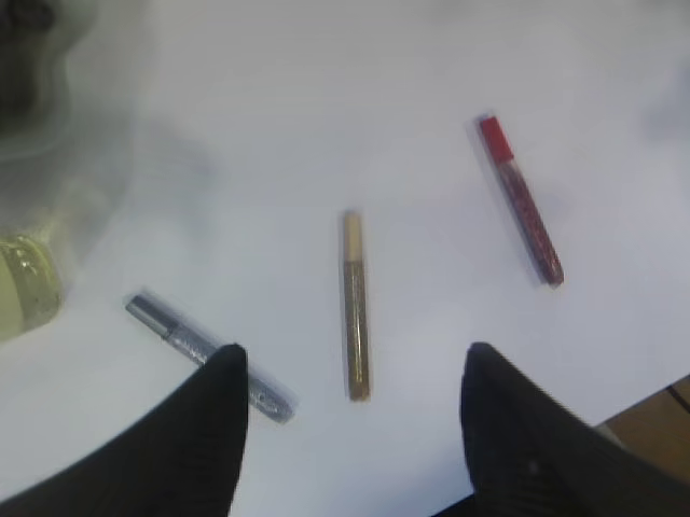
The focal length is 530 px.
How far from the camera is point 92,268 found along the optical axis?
13.55 inches

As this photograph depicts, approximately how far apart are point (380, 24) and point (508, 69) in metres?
0.095

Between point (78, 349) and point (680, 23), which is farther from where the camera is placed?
point (680, 23)

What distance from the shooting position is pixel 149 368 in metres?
0.350

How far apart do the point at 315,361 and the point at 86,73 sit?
0.239m

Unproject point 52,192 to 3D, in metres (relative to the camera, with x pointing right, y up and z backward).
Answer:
(-0.187, 0.031, -0.340)

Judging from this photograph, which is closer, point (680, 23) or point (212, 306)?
point (212, 306)

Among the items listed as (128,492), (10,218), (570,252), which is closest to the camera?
(128,492)

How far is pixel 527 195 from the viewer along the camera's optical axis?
368mm

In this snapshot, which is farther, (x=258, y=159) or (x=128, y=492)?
(x=258, y=159)

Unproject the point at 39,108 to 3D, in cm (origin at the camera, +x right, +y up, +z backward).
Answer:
(-18.6, 8.0, -32.3)

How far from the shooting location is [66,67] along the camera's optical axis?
33.8 centimetres

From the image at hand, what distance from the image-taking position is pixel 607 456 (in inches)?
2.95

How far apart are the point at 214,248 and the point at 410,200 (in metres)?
0.137

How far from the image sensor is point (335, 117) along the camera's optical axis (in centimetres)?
35.9

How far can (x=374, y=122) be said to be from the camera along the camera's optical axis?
36.2 centimetres

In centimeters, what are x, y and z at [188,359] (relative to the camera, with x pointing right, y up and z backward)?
(-10.4, -7.8, -35.2)

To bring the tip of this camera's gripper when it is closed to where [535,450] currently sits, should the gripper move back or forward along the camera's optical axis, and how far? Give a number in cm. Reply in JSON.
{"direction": "back", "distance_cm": 4.2}

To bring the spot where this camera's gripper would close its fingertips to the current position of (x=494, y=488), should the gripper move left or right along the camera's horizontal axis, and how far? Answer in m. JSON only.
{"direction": "right", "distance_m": 0.025}

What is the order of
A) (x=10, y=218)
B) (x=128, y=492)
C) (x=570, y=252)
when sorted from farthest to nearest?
(x=570, y=252)
(x=10, y=218)
(x=128, y=492)

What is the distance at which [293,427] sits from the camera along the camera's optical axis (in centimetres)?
36.3

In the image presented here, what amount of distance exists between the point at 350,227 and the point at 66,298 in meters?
0.189

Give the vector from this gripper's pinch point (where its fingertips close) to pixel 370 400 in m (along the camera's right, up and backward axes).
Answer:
(0.014, -0.079, -0.248)

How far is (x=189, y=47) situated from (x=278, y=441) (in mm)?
268

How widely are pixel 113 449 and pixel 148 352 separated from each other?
29.1 centimetres

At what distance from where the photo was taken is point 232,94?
0.351m

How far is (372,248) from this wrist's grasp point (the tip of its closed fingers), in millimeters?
247
